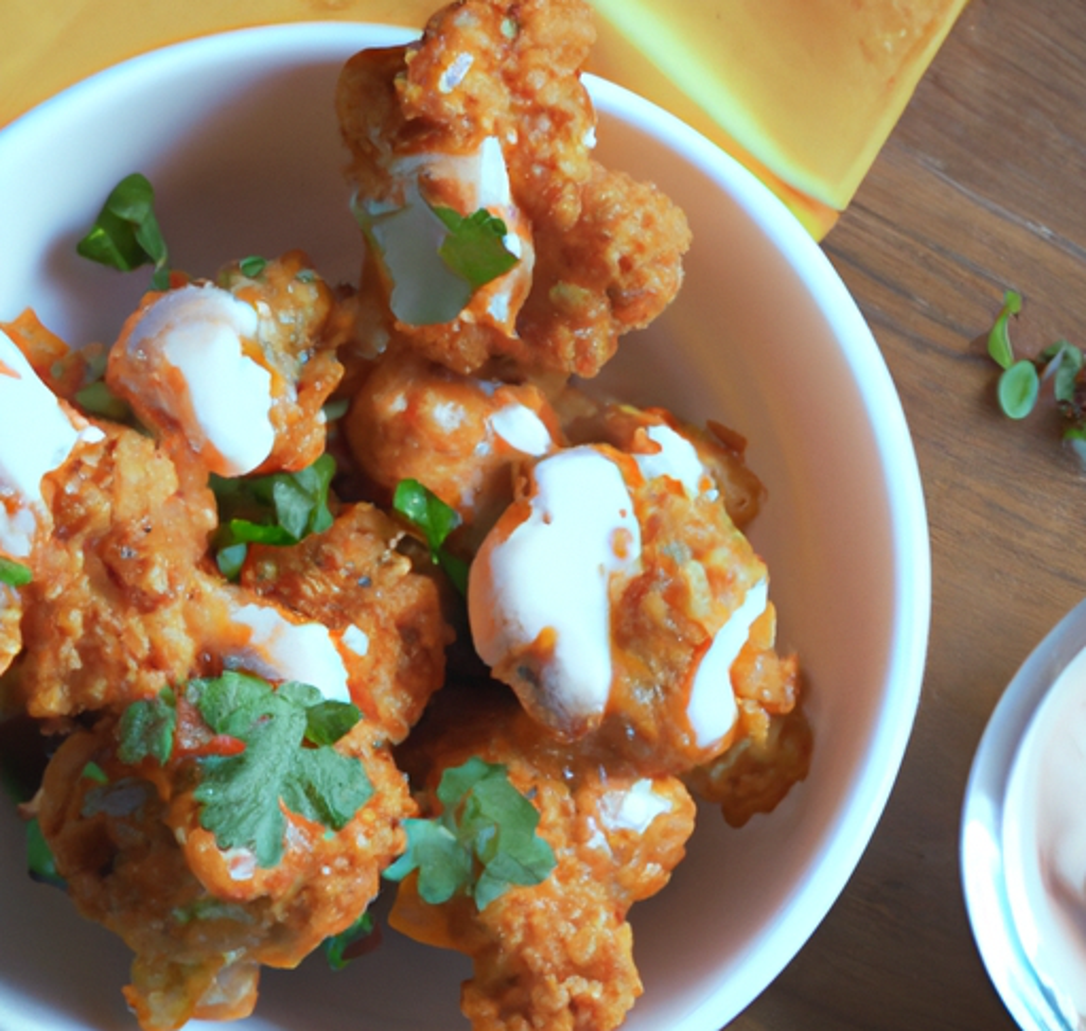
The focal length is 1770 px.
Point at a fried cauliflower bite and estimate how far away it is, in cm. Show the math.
Position in the image: (626, 601)
Endpoints: (550, 457), (711, 758)
Size in the image = √((711 - 550)² + (758 - 457)²) = 341 px
Physical size ≈ 5.1 cm
Depth = focal length · physical size / size in the image = 1770 · 5.1 / 341 = 26.5 cm
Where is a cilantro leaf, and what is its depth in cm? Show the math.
Position in the image: (270, 766)
Endpoints: (219, 677), (334, 830)
Size in the image = √((334 - 219)² + (830 - 677)²) = 191 px
Physical size ≈ 2.7 cm
Depth = focal length · physical size / size in the image = 1770 · 2.7 / 191 = 25.0 cm
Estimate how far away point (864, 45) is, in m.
0.321
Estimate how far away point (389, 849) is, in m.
0.257
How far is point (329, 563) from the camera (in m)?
0.270
